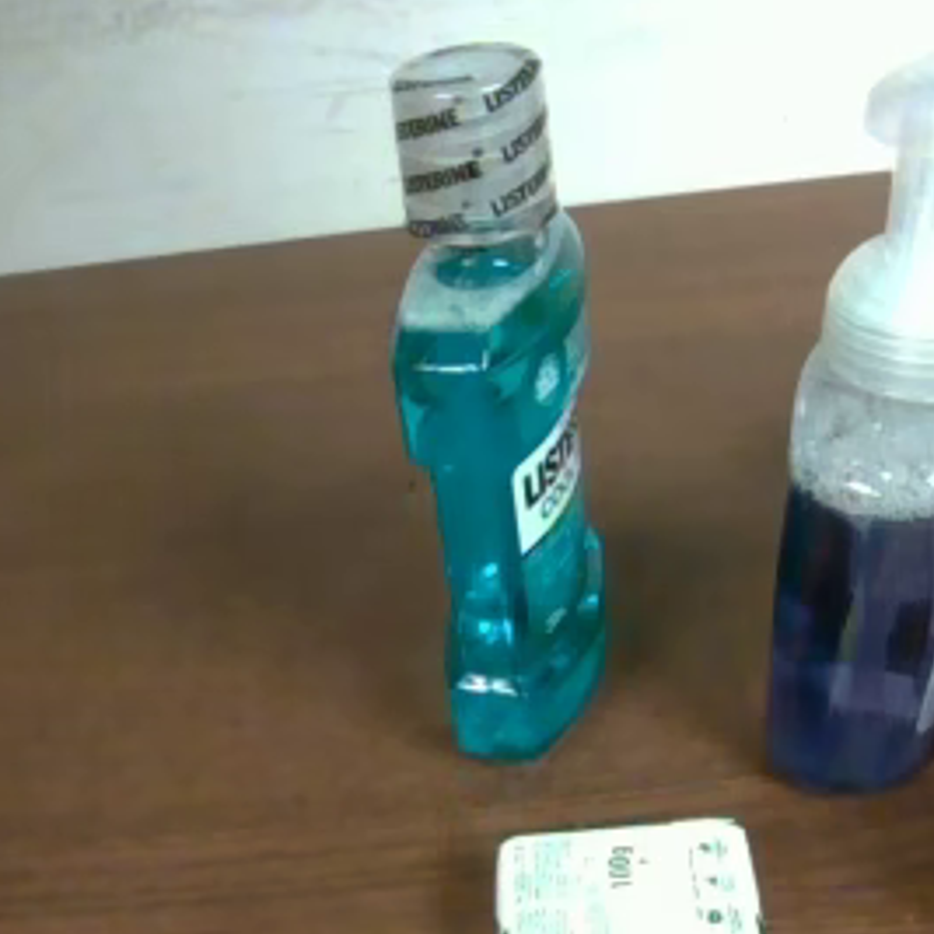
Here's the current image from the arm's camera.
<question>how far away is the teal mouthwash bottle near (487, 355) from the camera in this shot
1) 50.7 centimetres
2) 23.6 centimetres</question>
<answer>2)</answer>
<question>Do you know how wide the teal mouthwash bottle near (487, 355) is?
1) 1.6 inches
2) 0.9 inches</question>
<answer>1)</answer>
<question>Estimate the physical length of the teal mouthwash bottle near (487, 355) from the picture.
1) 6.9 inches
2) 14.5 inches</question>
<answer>1)</answer>
